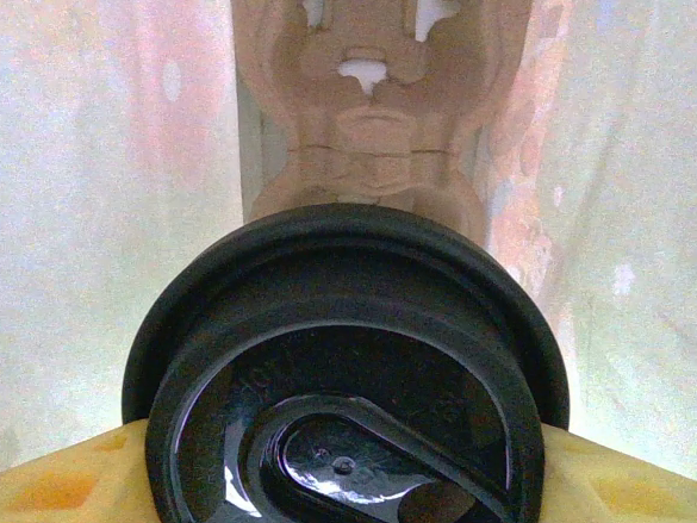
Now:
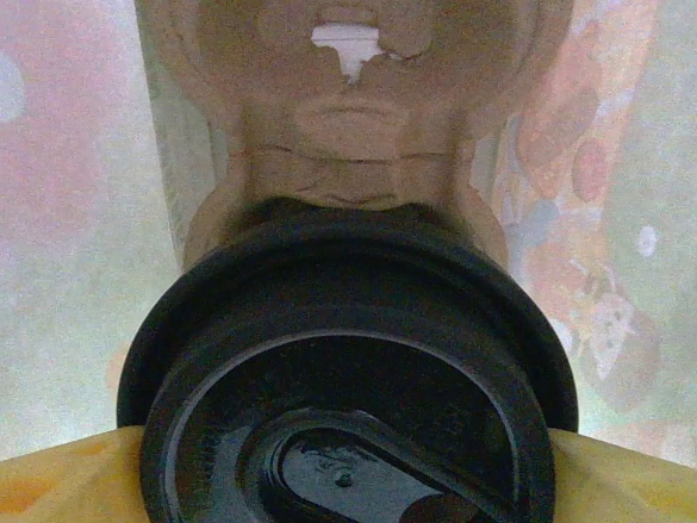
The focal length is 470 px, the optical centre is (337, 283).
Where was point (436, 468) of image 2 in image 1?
moved
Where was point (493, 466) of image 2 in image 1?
moved
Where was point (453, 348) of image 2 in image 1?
moved
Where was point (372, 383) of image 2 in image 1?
moved
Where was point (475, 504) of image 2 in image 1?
moved
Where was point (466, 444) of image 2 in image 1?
moved
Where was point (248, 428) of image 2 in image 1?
moved
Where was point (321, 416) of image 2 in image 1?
moved
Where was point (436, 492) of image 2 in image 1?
moved
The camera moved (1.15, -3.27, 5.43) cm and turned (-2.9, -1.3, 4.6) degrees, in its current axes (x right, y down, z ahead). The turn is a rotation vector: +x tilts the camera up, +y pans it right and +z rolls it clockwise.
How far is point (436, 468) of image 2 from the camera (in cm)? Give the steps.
Same point in image 1: it moved, so can't triangulate
Estimated depth ≈ 8.2 cm
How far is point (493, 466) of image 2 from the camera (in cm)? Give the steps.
Same point in image 1: it moved, so can't triangulate
Estimated depth ≈ 8.3 cm
